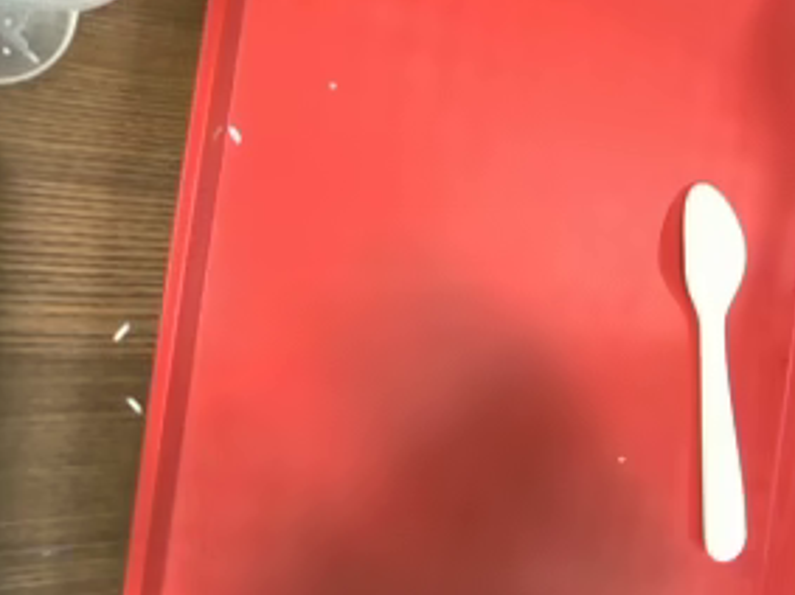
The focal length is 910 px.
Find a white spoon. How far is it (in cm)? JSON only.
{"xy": [714, 251], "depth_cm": 37.2}
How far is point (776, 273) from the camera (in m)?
0.397
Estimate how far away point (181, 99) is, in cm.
28.1
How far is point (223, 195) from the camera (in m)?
0.285
